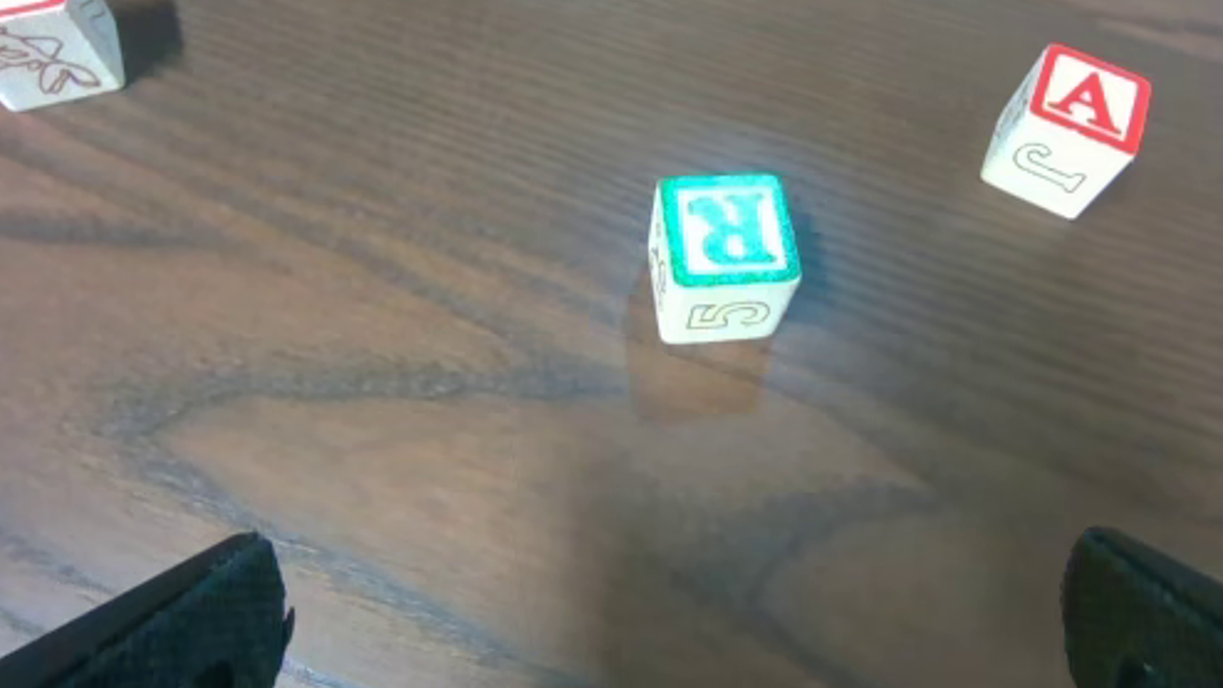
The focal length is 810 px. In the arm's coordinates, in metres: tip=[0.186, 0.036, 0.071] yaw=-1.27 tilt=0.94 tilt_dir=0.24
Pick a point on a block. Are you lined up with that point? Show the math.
Block: pixel (21, 18)
Spot straight below the gripper: (628, 660)
Error right in the picture ≈ -0.154 m
Error up in the picture ≈ 0.139 m
Picture right, in the arm's axes = (cos(yaw), sin(yaw)) = (cos(-1.27), sin(-1.27)) = (0.296, -0.955)
Picture up, in the arm's axes = (-sin(yaw), cos(yaw)) = (0.955, 0.296)
Move = error right * picture right + error up * picture up = -0.154 * (0.296, -0.955) + 0.139 * (0.955, 0.296) = (0.087, 0.188) m
Target = tip + move = (0.186, 0.036) + (0.087, 0.188) = (0.273, 0.224) m
Distance to move = sqrt(0.087^2 + 0.188^2) = 0.207 m
Lined up (within 0.02 m)? 0.207 >= 0.02, so no
